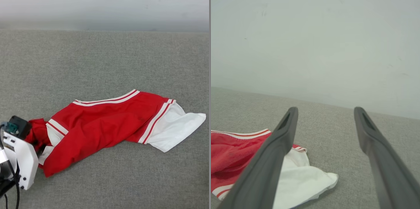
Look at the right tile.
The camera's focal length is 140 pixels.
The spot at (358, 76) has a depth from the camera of 544 millimeters.
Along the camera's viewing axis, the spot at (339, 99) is 616 millimeters out.
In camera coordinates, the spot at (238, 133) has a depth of 298 millimeters.
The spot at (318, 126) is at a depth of 319 millimeters.
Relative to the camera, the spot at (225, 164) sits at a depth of 201 millimeters.
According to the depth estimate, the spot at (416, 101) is 515 millimeters from the camera.
